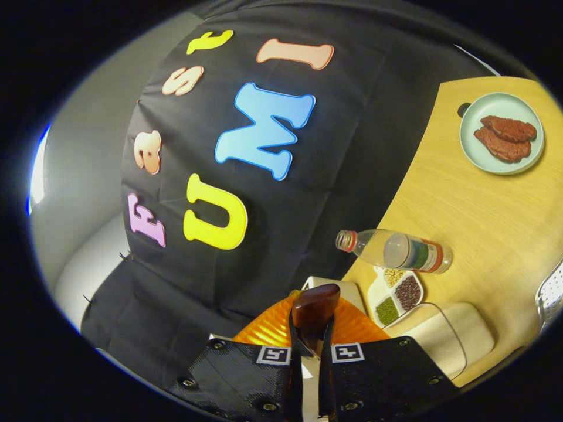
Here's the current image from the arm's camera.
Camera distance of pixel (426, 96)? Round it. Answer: 36 centimetres
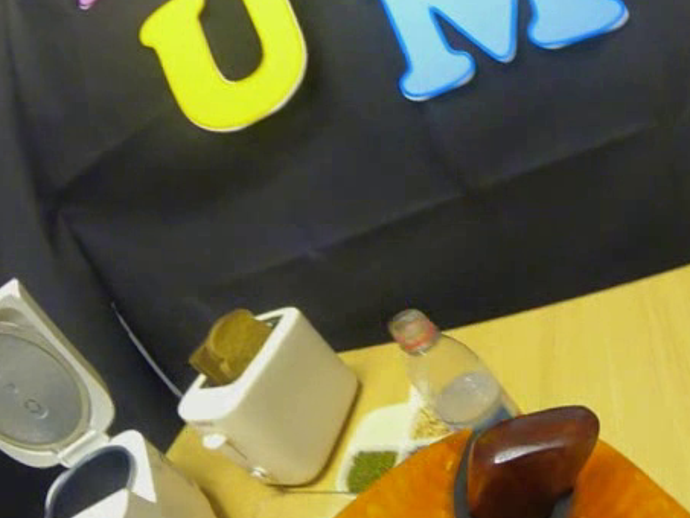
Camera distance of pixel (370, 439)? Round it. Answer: 56 centimetres
